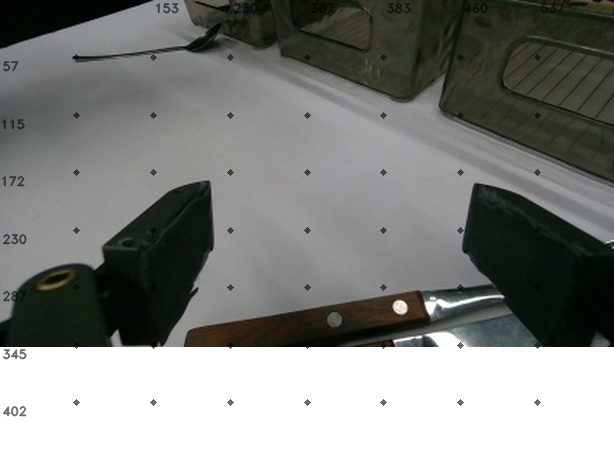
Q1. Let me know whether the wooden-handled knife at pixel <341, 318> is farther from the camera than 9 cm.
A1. Yes.

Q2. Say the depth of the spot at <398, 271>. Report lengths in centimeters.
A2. 14.6 cm.

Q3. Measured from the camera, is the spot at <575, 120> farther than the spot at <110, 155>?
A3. No.

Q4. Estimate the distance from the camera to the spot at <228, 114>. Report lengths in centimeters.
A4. 25.2 cm.

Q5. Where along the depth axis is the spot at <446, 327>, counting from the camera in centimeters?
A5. 12.4 cm.

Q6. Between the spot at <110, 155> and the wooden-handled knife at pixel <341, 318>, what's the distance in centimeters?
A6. 20.7 cm.

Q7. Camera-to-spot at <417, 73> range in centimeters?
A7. 22.1 cm.

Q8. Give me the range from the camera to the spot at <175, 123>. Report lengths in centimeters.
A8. 25.3 cm.

